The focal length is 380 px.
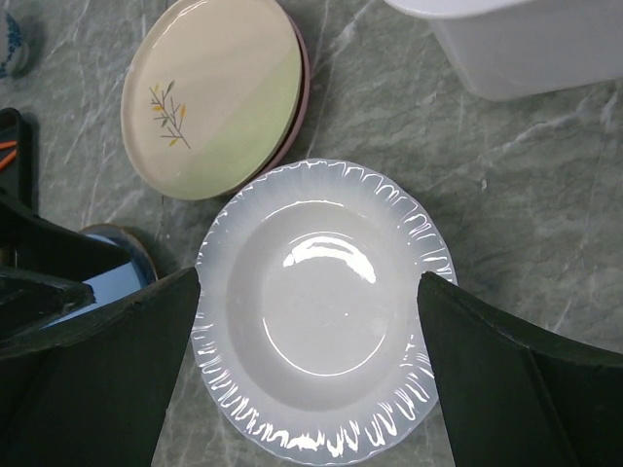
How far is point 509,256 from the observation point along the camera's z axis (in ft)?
0.910

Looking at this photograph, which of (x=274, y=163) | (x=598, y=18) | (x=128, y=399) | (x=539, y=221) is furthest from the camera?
(x=274, y=163)

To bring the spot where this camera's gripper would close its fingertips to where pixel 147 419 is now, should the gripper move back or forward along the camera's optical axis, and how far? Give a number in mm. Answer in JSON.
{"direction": "back", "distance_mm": 42}

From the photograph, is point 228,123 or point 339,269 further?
point 228,123

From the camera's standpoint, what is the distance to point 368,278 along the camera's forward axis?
294mm

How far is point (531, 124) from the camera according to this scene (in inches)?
10.89

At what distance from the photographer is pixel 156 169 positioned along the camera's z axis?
38.4 centimetres

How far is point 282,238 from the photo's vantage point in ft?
1.035

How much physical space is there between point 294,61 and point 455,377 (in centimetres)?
29.3

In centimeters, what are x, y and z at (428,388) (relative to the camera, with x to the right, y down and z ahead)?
(6.7, 9.5, 23.1)

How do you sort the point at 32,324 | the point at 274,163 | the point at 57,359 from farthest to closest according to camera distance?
the point at 274,163 → the point at 32,324 → the point at 57,359

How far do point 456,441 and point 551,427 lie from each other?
0.166ft

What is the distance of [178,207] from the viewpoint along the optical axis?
42.5 cm

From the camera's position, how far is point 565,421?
59mm

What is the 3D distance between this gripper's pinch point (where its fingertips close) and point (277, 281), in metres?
0.179

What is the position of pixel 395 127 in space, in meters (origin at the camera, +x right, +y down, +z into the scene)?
(0.065, -0.087, 0.321)

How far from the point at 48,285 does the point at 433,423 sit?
11.32 inches

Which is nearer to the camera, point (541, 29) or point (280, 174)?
point (541, 29)

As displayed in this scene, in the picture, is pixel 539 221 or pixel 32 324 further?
pixel 539 221

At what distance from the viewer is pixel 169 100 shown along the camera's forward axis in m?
0.384

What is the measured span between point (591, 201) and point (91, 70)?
589mm

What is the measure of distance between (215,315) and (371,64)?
0.251m

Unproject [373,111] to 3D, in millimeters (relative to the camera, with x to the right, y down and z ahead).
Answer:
(47, -104, 331)

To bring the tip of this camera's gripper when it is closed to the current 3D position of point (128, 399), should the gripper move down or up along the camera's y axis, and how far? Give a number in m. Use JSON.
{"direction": "down", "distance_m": 0.024}

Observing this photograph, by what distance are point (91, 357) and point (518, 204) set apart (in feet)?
0.917

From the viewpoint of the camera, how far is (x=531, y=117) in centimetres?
27.7

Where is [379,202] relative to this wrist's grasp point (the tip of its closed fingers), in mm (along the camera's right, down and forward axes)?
(48, -39, 122)
